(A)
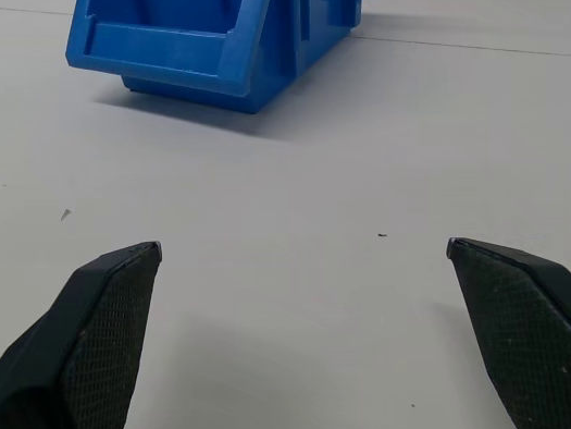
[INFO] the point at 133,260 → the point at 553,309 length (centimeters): 7.4
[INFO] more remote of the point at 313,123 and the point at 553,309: point at 313,123
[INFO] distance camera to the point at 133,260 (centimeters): 8.4
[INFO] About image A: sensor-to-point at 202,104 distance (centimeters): 24.2
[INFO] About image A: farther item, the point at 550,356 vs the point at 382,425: point at 382,425
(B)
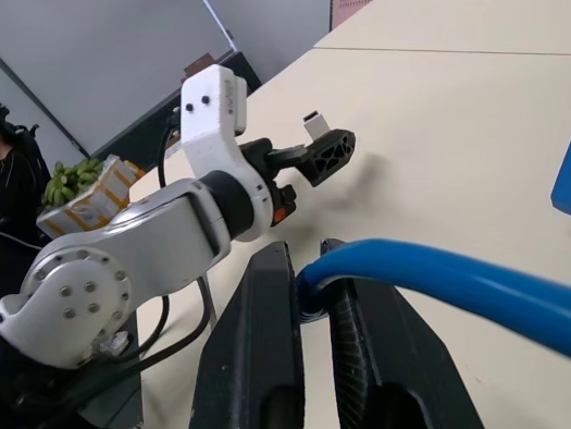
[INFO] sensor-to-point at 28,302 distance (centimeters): 20.5
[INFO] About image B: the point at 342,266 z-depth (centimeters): 6.9
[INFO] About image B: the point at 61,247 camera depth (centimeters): 21.3
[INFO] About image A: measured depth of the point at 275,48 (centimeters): 22.2
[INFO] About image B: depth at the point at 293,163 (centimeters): 30.7
